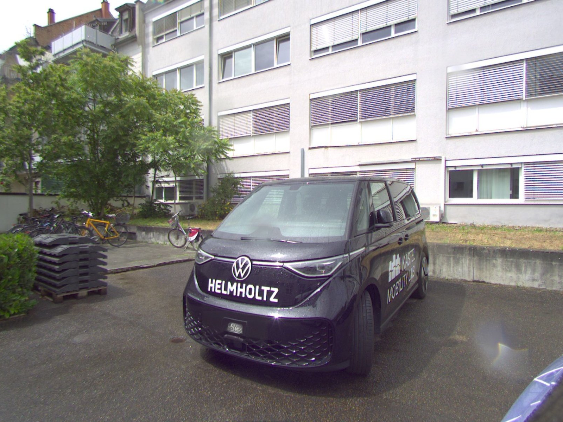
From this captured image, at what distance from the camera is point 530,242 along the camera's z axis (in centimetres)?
716

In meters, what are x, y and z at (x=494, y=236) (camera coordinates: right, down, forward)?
(4.82, 0.55, 8.19)

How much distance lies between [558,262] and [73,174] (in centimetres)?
1502

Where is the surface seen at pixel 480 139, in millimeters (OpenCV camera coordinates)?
(6436, -2228, 11656)

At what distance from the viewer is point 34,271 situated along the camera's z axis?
19.0ft

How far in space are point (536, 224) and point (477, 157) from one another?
259 cm

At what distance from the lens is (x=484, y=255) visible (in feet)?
22.4

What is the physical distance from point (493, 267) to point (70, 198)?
1791 cm

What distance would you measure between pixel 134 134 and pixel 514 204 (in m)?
13.5

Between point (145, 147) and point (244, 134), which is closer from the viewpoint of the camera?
point (145, 147)

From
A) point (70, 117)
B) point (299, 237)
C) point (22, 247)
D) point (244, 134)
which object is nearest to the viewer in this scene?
point (299, 237)

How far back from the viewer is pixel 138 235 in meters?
12.4

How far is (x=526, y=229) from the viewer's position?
9908 millimetres

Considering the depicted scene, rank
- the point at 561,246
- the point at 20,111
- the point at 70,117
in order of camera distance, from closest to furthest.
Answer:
the point at 561,246 → the point at 20,111 → the point at 70,117

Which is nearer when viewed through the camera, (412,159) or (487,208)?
(487,208)

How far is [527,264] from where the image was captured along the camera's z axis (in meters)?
6.48

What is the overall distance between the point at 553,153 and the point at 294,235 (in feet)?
35.7

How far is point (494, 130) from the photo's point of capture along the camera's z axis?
11434mm

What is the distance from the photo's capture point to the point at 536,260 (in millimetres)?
6445

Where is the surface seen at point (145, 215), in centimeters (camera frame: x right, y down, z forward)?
(-627, 19, 1578)

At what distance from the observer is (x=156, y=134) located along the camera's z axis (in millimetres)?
12339

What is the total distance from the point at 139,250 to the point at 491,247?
8.90m

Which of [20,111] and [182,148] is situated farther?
[182,148]
